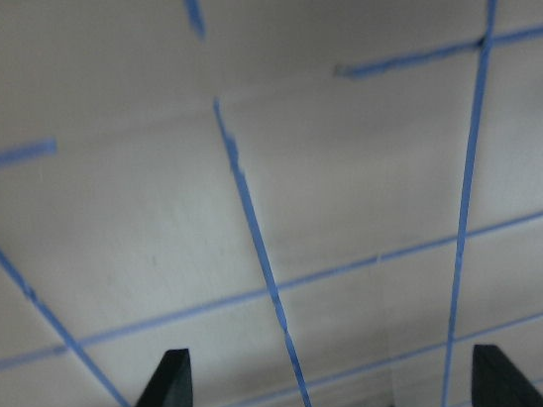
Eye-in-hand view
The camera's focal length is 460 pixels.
depth from camera for point (x=390, y=257)
(Unit: cm) 55.9cm
I want the one farther from the camera, point (x=449, y=61) or point (x=29, y=285). Point (x=29, y=285)
Is it point (x=140, y=227) or point (x=101, y=313) that's farther from the camera? Point (x=101, y=313)
Taking depth into account, what's the distance between point (x=449, y=61) and point (x=390, y=257) in cm? 25.0cm
Distance of point (x=335, y=345) from the lens in cm? 65.9cm
Can you tell if point (x=217, y=331) is more than 25cm away from the camera? Answer yes or no. Yes
